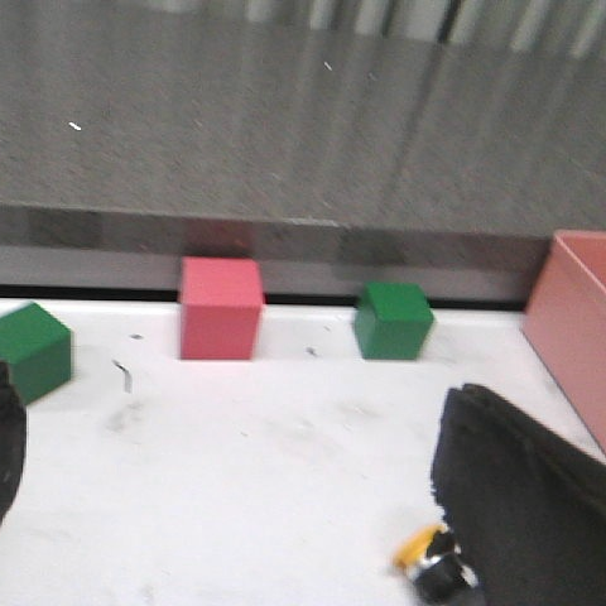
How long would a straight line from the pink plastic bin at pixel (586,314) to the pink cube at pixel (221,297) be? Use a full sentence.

The 3D distance between the pink plastic bin at pixel (586,314) and the pink cube at pixel (221,297) comes to 28.5 cm.

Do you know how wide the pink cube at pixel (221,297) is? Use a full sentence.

The estimated width of the pink cube at pixel (221,297) is 5.9 cm.

